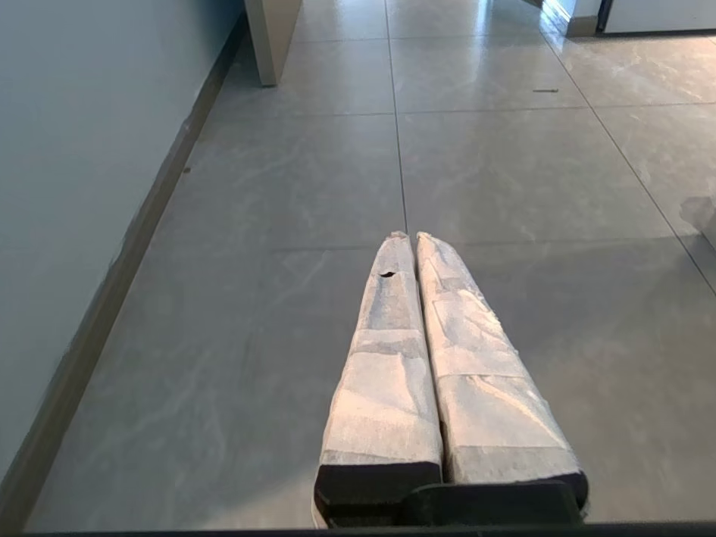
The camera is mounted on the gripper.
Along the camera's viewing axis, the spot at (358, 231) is 1.17 metres out.
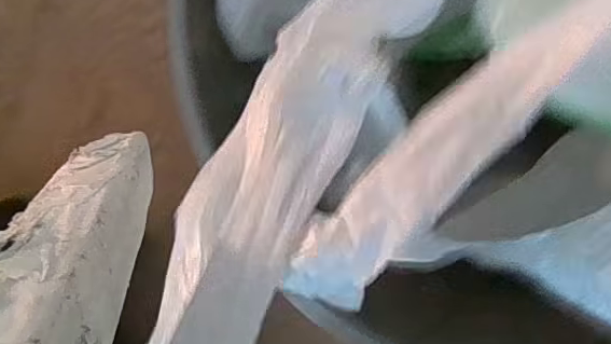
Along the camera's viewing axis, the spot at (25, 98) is 0.60 metres out.
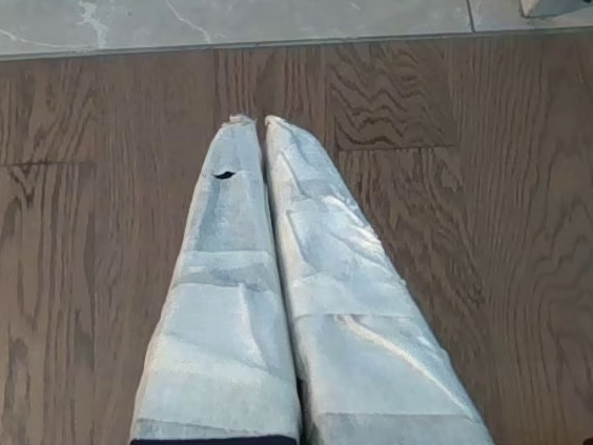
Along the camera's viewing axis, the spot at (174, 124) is 0.74 metres out.
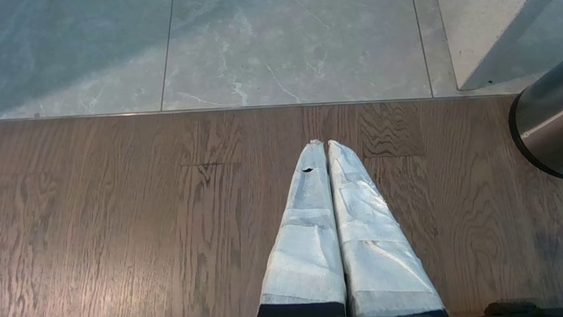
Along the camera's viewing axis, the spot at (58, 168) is 0.77 metres out.
